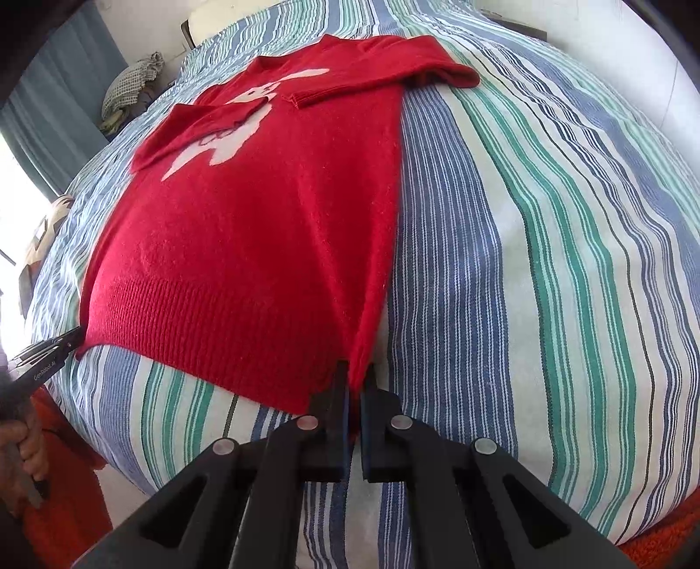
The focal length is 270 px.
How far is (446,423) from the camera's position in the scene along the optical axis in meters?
0.084

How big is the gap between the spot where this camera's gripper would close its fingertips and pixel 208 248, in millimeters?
104

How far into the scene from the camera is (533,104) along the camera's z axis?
5.76 inches

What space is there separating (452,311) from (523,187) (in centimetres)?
8.8

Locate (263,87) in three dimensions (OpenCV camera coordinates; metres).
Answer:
(-0.115, -0.281, 0.257)

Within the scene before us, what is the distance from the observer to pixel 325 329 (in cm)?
10.7

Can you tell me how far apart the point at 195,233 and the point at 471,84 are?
0.263m

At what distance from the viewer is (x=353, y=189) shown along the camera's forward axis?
0.128 meters

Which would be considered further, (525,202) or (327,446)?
(525,202)

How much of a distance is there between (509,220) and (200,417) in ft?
0.563

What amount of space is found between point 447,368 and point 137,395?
163 millimetres

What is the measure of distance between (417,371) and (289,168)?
0.132 meters

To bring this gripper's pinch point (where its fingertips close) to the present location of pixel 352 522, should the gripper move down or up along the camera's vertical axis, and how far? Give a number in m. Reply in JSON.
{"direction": "down", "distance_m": 0.045}

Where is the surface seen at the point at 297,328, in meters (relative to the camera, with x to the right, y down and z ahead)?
(-0.022, 0.011, 0.109)

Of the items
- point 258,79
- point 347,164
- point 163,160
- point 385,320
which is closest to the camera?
point 385,320

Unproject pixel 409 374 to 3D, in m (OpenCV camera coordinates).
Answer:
(0.021, 0.026, 0.095)

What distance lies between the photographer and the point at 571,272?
92 millimetres

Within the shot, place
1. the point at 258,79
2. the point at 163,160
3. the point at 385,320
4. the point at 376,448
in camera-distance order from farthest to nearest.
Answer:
the point at 258,79 > the point at 163,160 > the point at 385,320 > the point at 376,448

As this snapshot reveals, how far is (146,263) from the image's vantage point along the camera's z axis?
14.3cm

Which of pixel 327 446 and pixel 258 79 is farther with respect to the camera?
pixel 258 79

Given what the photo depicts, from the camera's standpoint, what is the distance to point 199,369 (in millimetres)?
112

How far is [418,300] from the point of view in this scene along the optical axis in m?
0.103

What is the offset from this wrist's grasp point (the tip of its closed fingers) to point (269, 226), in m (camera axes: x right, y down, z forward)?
(-0.043, -0.075, 0.001)

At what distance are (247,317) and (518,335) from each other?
113mm

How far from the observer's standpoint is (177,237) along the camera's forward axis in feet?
0.473

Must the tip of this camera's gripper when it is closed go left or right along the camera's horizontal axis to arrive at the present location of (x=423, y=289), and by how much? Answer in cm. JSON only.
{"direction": "right", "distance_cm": 2.8}
